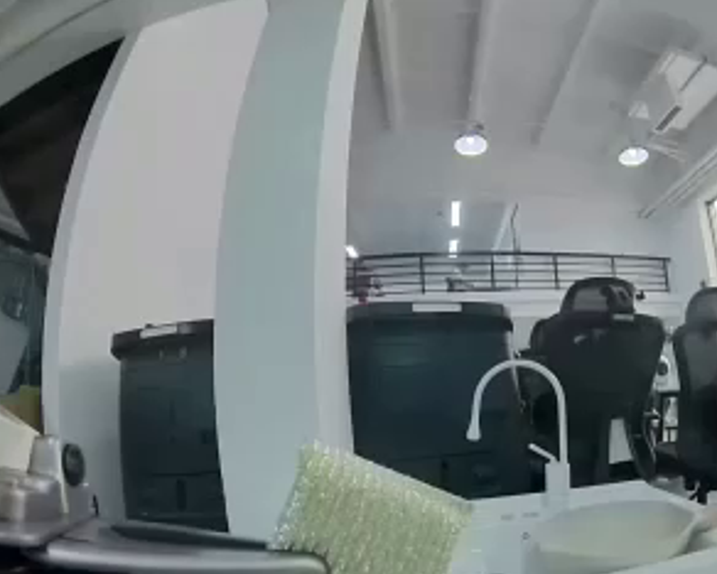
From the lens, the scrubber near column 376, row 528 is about 0.5 feet away.
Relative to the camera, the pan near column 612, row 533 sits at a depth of 1.7 feet.
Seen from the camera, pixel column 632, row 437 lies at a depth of 3.0 feet.
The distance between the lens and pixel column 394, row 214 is 19.8 feet.
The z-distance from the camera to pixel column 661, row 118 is 13.2 feet.
